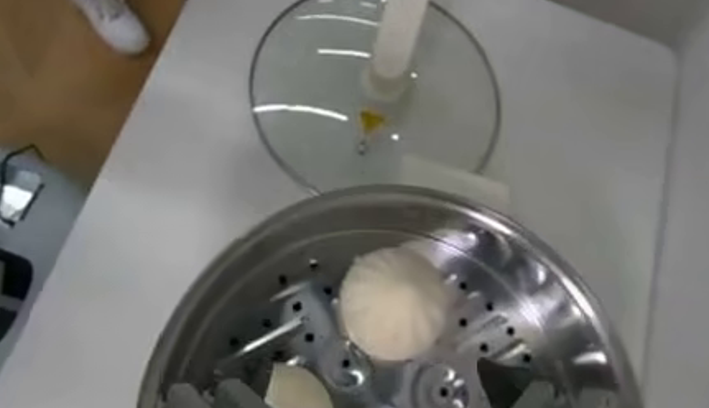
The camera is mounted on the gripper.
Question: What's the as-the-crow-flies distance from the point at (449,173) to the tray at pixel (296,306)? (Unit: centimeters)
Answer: 14.4

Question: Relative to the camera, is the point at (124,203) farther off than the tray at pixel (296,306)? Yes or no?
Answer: Yes.

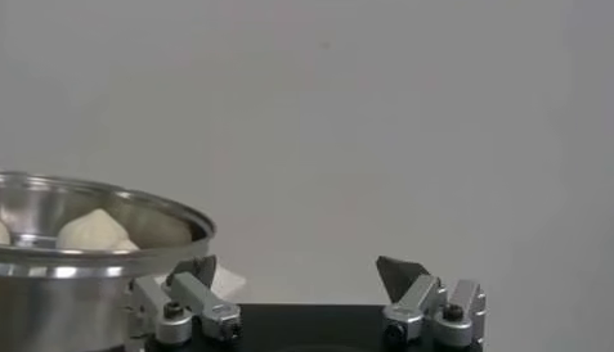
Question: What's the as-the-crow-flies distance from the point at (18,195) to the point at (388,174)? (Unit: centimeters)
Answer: 45.1

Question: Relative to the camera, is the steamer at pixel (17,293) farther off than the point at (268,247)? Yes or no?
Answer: No.

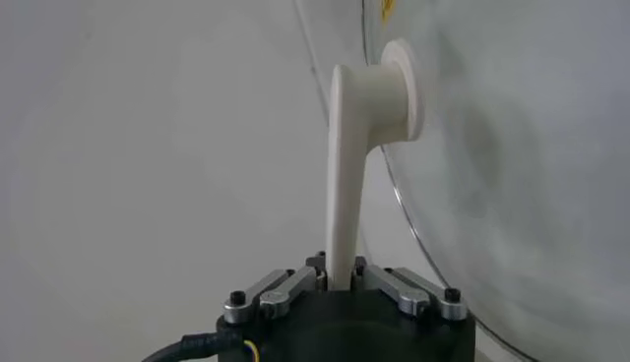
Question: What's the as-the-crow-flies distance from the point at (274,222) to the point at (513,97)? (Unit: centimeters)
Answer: 41.8

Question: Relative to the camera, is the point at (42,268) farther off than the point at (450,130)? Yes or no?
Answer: Yes.

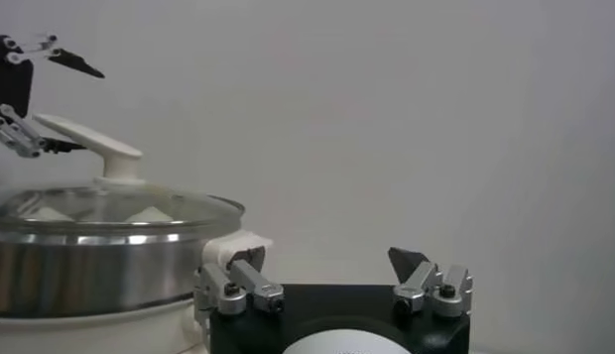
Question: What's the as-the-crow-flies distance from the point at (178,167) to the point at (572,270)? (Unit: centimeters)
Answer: 75.4

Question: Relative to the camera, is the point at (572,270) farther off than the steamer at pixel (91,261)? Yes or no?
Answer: Yes.

